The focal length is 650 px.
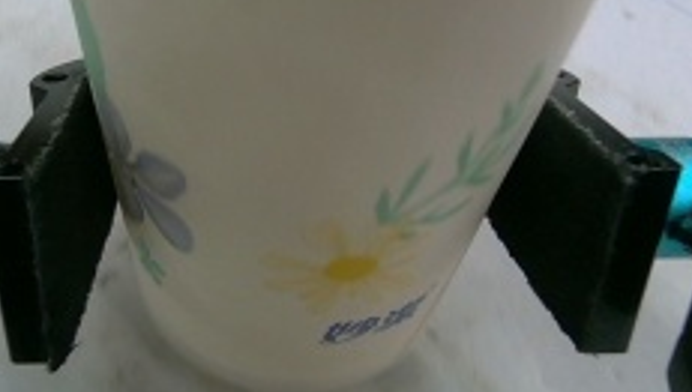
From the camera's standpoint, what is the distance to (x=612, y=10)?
0.169 metres

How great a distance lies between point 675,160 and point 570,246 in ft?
0.052

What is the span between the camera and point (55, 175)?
0.238 feet

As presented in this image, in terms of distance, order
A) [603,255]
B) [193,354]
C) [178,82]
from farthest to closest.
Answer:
[193,354] → [603,255] → [178,82]

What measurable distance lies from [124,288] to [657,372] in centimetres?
9.5

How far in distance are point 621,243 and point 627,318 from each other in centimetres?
1.2

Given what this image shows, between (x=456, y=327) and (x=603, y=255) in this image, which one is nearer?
(x=603, y=255)

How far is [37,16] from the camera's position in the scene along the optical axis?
0.504 ft

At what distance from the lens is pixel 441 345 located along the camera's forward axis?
12.2 cm

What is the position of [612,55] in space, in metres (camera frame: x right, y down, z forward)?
(0.062, -0.033, 0.161)

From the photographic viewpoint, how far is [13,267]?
7.1 cm

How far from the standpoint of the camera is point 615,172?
79mm

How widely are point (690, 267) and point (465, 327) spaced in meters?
0.042

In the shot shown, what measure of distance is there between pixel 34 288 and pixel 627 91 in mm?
134

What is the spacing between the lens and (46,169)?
0.231 feet

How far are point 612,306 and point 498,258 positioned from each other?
4.7 cm

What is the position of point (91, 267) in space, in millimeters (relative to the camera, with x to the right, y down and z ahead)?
(-35, 10, 86)

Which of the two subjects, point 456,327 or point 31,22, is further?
point 31,22

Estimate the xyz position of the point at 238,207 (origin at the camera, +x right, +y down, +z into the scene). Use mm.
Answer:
(-11, 1, 64)

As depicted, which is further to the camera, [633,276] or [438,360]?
[438,360]

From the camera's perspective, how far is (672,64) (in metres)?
0.162

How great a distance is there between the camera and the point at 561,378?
0.399ft

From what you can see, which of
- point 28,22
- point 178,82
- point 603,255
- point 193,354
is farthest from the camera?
point 28,22
